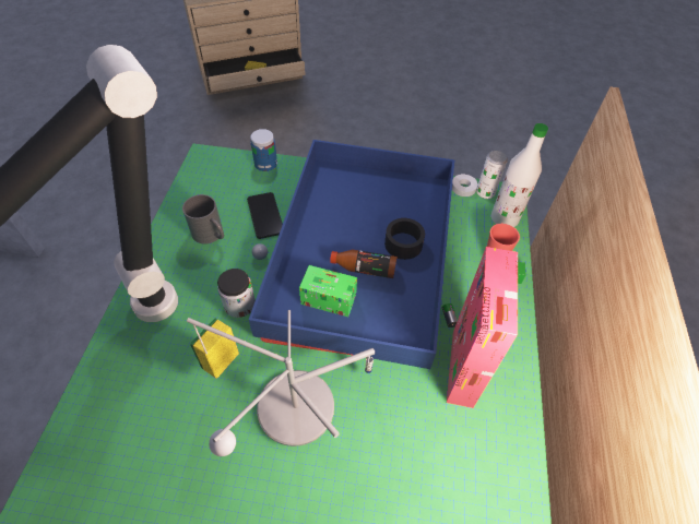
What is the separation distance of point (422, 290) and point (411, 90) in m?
1.859

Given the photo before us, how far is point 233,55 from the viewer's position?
8.409ft

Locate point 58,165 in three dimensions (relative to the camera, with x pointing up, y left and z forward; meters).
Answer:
(0.149, 0.450, 0.782)

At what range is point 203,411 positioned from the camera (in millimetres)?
1033

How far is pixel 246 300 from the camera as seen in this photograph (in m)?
1.123

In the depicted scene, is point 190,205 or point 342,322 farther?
point 190,205

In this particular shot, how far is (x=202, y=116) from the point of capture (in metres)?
2.594

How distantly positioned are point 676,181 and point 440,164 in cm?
161.8

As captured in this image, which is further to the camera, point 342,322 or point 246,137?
point 246,137

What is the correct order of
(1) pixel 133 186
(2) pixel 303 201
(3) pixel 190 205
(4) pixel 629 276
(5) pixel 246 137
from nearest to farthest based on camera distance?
(1) pixel 133 186
(4) pixel 629 276
(3) pixel 190 205
(2) pixel 303 201
(5) pixel 246 137

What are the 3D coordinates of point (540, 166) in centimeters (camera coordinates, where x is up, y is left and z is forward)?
(22.7, -45.2, 120.0)

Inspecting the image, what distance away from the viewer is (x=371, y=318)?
1.170 metres

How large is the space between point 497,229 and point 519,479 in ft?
1.835

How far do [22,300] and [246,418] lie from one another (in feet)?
4.482

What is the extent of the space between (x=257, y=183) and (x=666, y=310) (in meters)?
1.028

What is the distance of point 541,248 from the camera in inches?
61.21

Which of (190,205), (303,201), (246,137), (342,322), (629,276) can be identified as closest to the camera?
(629,276)

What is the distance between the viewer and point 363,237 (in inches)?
51.76

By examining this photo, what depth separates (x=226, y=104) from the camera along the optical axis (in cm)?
265.8

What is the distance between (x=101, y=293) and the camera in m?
1.940

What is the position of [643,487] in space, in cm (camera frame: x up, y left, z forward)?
(-36.6, -47.8, 82.2)

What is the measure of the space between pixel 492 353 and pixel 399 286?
1.308ft

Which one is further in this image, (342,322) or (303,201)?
(303,201)
